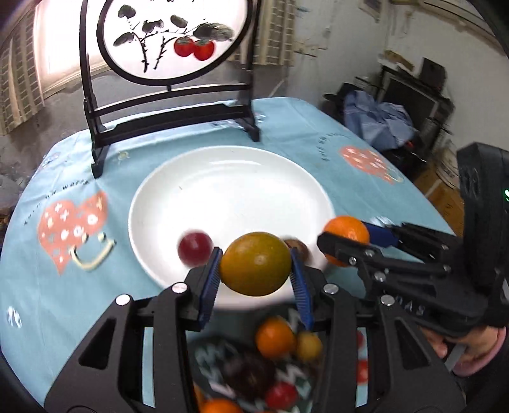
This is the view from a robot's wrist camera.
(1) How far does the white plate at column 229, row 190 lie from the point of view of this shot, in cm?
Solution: 28.2 centimeters
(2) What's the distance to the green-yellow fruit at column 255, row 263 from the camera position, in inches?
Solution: 3.8 inches
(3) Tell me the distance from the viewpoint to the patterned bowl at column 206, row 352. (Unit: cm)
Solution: 13.6 centimeters
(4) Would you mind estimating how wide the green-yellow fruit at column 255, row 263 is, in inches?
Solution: 1.5 inches
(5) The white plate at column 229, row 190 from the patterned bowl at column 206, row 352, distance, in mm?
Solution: 213 millimeters
